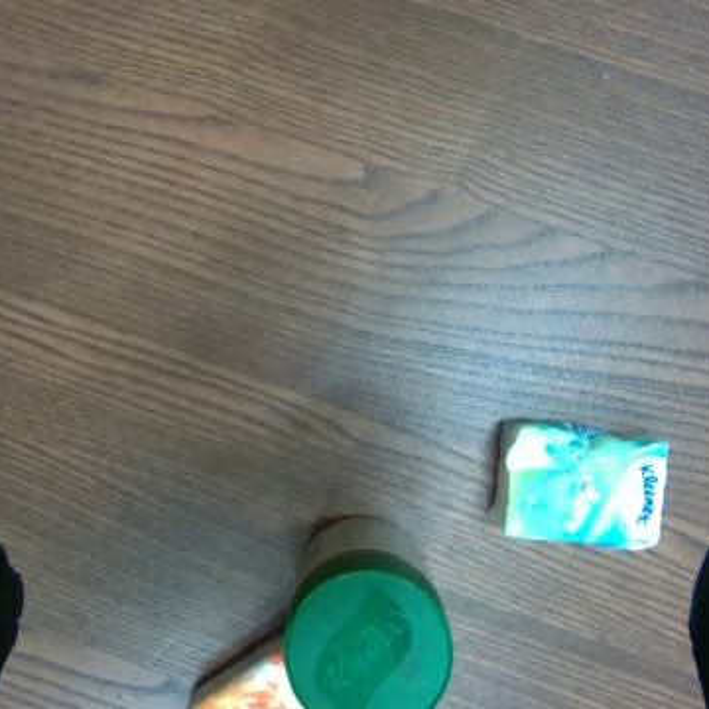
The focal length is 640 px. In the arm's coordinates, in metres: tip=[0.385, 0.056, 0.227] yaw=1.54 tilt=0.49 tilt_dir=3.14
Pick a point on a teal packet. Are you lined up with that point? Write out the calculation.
Teal packet: at (583, 479)
Going straight down, the gripper lands at: (332, 436)
Offset right in the image ≈ 0.117 m
Offset up in the image ≈ -0.015 m
Image right, in the arm's axes = (cos(yaw), sin(yaw)) = (cos(1.54), sin(1.54)) = (0.031, 1.000)
Image up, in the arm's axes = (-sin(yaw), cos(yaw)) = (-1.000, 0.031)
Move = offset right · image right + offset up · image up = 0.117 · (0.031, 1.000) + (-0.015) · (-1.000, 0.031) = (0.019, 0.117) m
Goal = tip + move = (0.385, 0.056) + (0.019, 0.117) = (0.404, 0.173) m
Distance to move = √(0.019² + 0.117²) = 0.119 m
Lined up (within 0.02 m)? 0.119 ≥ 0.02, so no
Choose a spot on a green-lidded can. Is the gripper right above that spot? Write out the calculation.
Green-lidded can: at (369, 643)
Going straight down, the gripper lands at: (332, 436)
Offset right in the image ≈ 0.016 m
Offset up in the image ≈ -0.069 m
Image right, in the arm's axes = (cos(yaw), sin(yaw)) = (cos(1.54), sin(1.54)) = (0.031, 1.000)
Image up, in the arm's axes = (-sin(yaw), cos(yaw)) = (-1.000, 0.031)
Move = offset right · image right + offset up · image up = 0.016 · (0.031, 1.000) + (-0.069) · (-1.000, 0.031) = (0.069, 0.014) m
Goal = tip + move = (0.385, 0.056) + (0.069, 0.014) = (0.454, 0.070) m
Distance to move = √(0.069² + 0.014²) = 0.070 m
Lined up (within 0.02 m)? 0.070 ≥ 0.02, so no
